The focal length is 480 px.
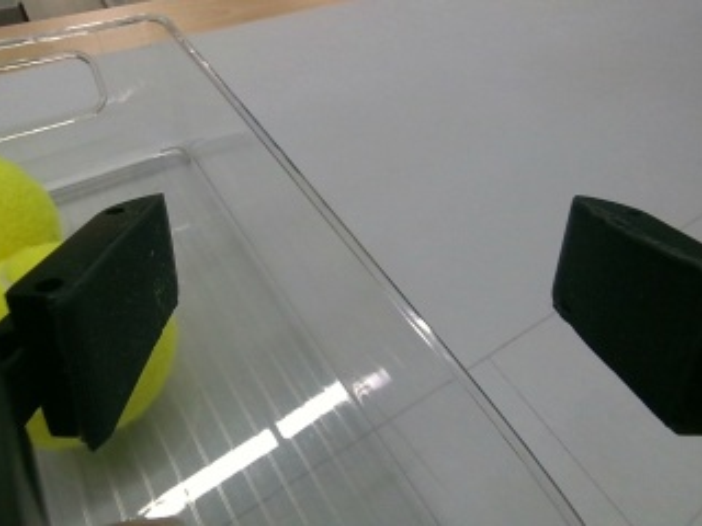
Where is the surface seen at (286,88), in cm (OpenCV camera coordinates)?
(-4.3, -11.5, 31.3)

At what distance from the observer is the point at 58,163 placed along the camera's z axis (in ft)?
0.819

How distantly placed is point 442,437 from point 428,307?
0.060 meters

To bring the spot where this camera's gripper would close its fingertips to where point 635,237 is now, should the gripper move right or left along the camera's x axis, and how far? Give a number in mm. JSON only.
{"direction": "right", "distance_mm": 46}

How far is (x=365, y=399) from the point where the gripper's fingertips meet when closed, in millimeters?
105

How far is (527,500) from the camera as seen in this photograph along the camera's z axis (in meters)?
0.181

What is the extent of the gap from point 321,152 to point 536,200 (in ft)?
0.421

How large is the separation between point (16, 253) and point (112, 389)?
11.5 cm

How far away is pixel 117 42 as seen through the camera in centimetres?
21.0

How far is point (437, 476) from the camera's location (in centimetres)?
18.1

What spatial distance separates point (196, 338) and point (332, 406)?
0.063 m

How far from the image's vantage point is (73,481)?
160mm

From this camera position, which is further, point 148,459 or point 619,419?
point 619,419

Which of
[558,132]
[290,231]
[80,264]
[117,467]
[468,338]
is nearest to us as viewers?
[80,264]

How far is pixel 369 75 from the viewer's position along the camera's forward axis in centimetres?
33.5

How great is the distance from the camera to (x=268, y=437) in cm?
17.8

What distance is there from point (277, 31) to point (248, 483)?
0.318 metres

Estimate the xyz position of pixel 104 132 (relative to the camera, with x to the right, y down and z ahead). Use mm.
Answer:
(-142, -75, 267)

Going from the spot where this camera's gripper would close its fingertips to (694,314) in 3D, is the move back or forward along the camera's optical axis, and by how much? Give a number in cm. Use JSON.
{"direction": "back", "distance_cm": 3.8}

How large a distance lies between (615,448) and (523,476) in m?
0.045

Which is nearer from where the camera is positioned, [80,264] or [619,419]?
[80,264]

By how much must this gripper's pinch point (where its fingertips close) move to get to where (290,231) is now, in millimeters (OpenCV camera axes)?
(-31, -11, 131)

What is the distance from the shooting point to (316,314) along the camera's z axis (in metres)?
0.214

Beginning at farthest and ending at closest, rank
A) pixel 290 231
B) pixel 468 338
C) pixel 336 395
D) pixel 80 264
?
1. pixel 290 231
2. pixel 468 338
3. pixel 336 395
4. pixel 80 264

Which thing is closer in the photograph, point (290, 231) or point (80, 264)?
point (80, 264)

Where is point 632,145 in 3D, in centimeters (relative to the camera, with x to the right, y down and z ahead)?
(19.0, -7.9, 32.6)

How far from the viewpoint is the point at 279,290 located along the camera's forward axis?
0.218 meters
